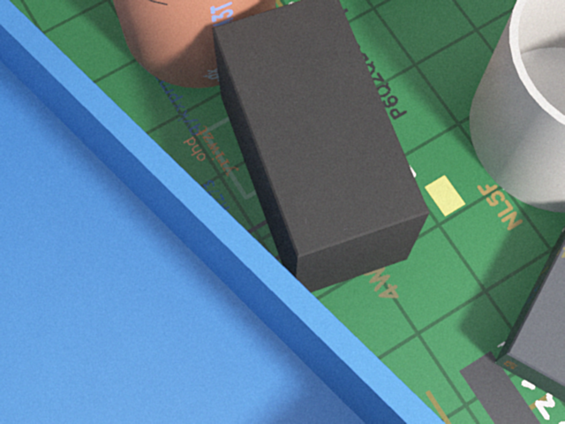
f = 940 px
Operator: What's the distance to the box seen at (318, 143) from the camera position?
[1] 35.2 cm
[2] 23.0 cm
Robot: [1] 35.2 cm
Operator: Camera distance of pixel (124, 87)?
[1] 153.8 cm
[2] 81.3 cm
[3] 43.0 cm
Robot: [3] 43.0 cm
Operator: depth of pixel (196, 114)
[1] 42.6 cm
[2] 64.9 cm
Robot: [1] 42.6 cm
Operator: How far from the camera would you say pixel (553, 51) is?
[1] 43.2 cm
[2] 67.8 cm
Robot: [1] 43.2 cm
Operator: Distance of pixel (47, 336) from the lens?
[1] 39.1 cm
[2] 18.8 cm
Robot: [1] 39.1 cm
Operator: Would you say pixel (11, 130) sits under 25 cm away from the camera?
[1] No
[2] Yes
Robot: [1] No
